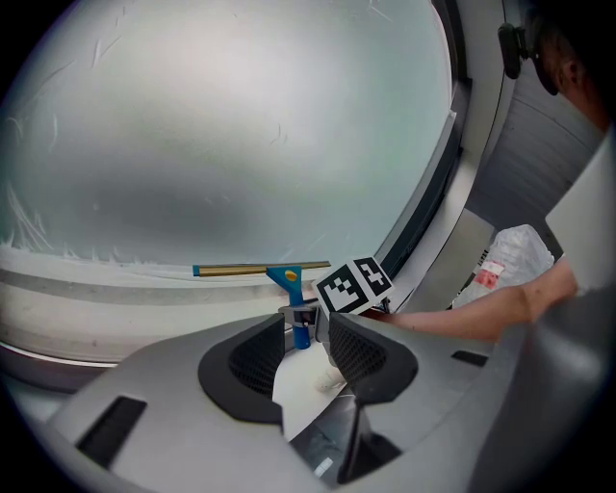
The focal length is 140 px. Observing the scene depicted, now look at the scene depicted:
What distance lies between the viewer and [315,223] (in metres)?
0.31

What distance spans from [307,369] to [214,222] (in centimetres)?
68.2

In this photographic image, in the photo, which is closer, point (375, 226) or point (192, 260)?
point (192, 260)

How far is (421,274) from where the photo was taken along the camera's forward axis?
4.321 feet

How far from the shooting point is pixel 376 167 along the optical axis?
1.100 ft

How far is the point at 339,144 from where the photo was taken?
9.06 inches

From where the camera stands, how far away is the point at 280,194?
22.1 centimetres

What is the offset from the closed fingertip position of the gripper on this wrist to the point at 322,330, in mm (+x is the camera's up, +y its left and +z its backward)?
(-65, -16, -72)

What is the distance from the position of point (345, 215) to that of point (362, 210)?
0.275ft

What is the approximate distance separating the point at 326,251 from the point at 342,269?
23.9cm

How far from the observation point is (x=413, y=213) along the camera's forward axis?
67.1cm

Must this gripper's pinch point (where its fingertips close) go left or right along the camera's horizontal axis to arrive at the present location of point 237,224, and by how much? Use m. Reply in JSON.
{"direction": "left", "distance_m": 0.110}

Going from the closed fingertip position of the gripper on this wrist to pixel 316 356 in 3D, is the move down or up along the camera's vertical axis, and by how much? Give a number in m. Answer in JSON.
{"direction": "down", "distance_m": 0.487}

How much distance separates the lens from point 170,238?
0.15 m

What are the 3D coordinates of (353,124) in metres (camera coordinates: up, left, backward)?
(0.226, -0.090, -0.219)

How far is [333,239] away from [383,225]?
0.35 meters

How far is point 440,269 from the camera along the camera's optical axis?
119.4cm

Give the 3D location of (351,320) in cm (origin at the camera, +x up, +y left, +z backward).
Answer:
(-4.6, -2.8, -8.0)

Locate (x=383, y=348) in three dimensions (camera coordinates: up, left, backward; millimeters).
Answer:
(-45, -34, -51)

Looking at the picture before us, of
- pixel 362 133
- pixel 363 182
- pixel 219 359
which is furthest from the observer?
pixel 363 182

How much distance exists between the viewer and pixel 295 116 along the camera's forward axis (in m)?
0.16

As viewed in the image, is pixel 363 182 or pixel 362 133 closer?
pixel 362 133

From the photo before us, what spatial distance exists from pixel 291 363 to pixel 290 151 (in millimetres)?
720

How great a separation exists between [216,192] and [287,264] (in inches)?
8.27

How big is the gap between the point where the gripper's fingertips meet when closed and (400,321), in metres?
0.14

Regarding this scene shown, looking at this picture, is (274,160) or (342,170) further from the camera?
(342,170)

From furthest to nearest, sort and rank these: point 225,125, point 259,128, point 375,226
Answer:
point 375,226
point 259,128
point 225,125
